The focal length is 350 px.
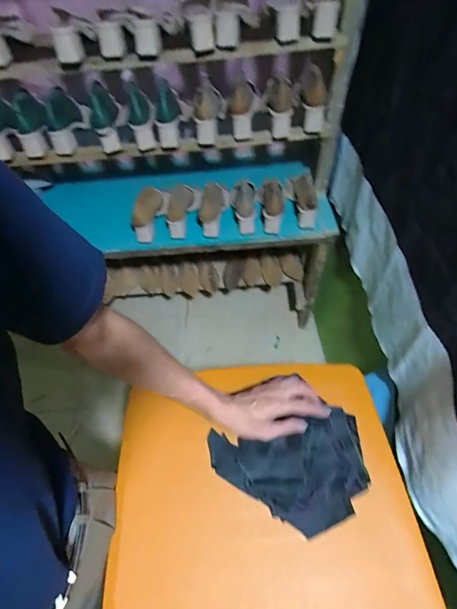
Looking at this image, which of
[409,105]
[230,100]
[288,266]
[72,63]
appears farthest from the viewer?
[288,266]

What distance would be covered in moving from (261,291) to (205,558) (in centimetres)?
126.7

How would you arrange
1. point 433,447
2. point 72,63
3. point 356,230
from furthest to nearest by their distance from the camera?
point 356,230, point 72,63, point 433,447

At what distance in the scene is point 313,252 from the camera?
1.239m

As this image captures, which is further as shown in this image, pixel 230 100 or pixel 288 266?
pixel 288 266

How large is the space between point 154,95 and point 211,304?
3.249 ft

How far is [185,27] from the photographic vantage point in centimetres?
78.8

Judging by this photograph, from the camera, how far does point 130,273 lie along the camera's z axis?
1529 mm

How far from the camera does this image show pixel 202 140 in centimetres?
98.7

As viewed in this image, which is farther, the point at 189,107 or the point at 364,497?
the point at 189,107

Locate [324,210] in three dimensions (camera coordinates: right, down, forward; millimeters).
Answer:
(292, -288, 1080)

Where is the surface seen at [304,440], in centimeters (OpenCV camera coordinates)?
(13.0, 23.2, 60.3)

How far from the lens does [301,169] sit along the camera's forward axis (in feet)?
4.014

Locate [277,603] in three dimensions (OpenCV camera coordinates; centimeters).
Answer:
(7.1, 43.4, 51.3)

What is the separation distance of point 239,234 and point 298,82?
438 mm

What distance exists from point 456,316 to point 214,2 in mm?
869

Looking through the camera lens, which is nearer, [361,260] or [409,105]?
[409,105]

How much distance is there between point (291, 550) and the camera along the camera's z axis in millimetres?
549

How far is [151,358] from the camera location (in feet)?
1.584

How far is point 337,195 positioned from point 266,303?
684 mm

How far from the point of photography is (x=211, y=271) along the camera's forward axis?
4.670 ft

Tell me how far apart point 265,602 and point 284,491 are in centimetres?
14.9

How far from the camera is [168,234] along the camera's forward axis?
107.4cm
